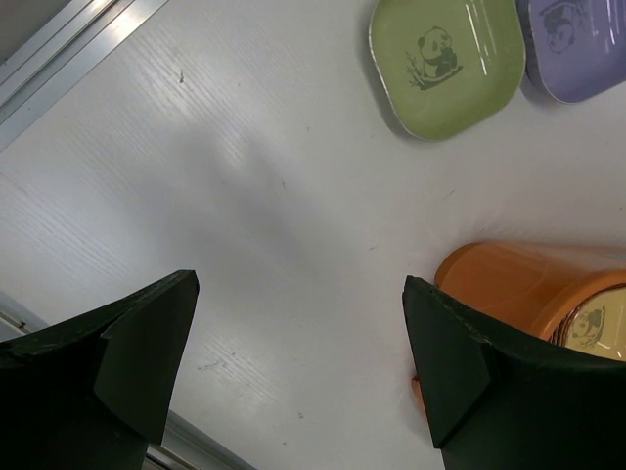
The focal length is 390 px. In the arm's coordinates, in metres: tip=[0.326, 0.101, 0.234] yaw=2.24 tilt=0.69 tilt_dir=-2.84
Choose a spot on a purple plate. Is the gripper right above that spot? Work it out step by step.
Purple plate: at (578, 44)
Spot straight below the gripper: (241, 199)
Error right in the image: about 0.354 m
Error up in the image: about 0.152 m
Image right, in the arm's axes = (cos(yaw), sin(yaw)) = (cos(2.24), sin(2.24)) = (-0.620, 0.784)
Image up, in the arm's axes = (-sin(yaw), cos(yaw)) = (-0.784, -0.620)
Move = error right * image right + error up * image up = 0.354 * (-0.620, 0.784) + 0.152 * (-0.784, -0.620) = (-0.339, 0.183) m
Target = tip + move = (0.326, 0.101) + (-0.339, 0.183) = (-0.013, 0.284) m
Distance to move = sqrt((-0.339)^2 + 0.183^2) = 0.385 m
Lined up (within 0.02 m)? 0.385 >= 0.02, so no
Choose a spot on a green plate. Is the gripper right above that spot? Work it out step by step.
Green plate: at (444, 64)
Spot straight below the gripper: (241, 199)
Error right in the image: about 0.200 m
Error up in the image: about 0.126 m
Image right, in the arm's axes = (cos(yaw), sin(yaw)) = (cos(2.24), sin(2.24)) = (-0.620, 0.784)
Image up, in the arm's axes = (-sin(yaw), cos(yaw)) = (-0.784, -0.620)
Move = error right * image right + error up * image up = 0.200 * (-0.620, 0.784) + 0.126 * (-0.784, -0.620) = (-0.223, 0.079) m
Target = tip + move = (0.326, 0.101) + (-0.223, 0.079) = (0.103, 0.180) m
Distance to move = sqrt((-0.223)^2 + 0.079^2) = 0.237 m
Lined up (within 0.02 m)? 0.237 >= 0.02, so no
